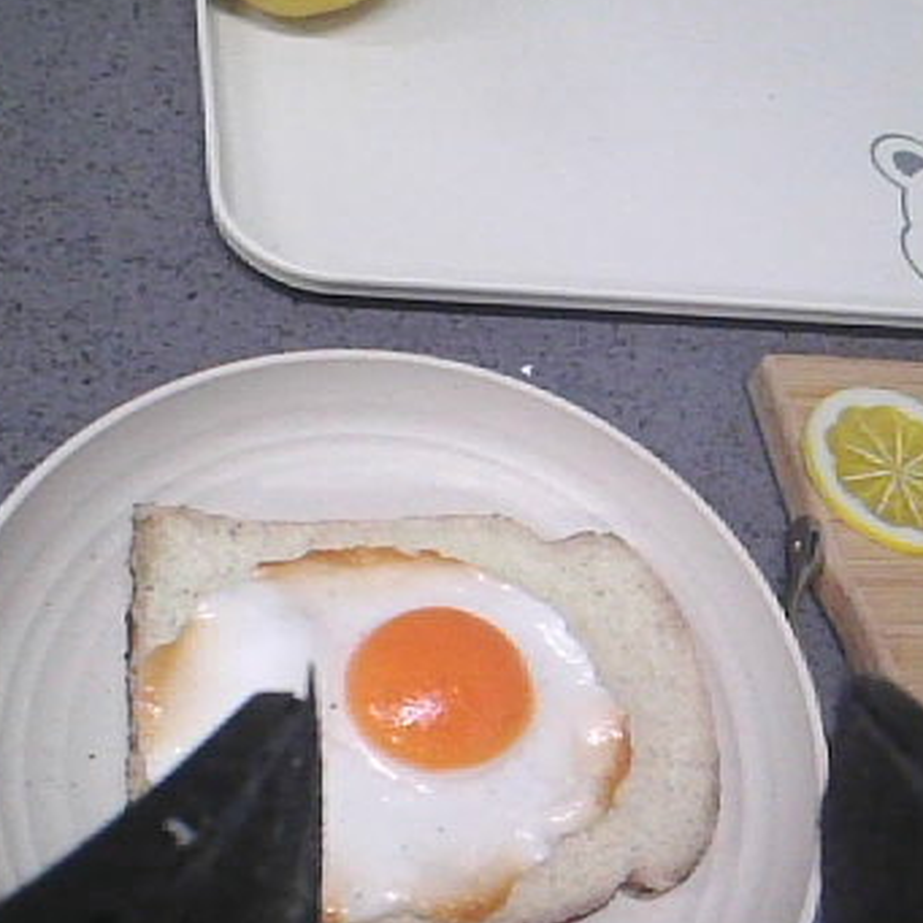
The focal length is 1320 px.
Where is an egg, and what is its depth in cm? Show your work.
Position in the image: (472, 729)
Edge pixels: (225, 588), (548, 855)
Size in the image = sqrt((548 - 225)^2 + (855 - 588)^2) = 419 px
Actual size: about 9.1 cm
Distance = focal length * actual size / size in the image = 1320 * 9.1 / 419 = 28.7 cm
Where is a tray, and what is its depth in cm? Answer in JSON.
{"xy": [653, 87], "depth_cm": 49.6}
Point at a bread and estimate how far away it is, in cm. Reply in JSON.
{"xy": [648, 843], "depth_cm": 29.9}
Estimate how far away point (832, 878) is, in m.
0.114
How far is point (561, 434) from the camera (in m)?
0.353
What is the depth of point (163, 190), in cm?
39.6
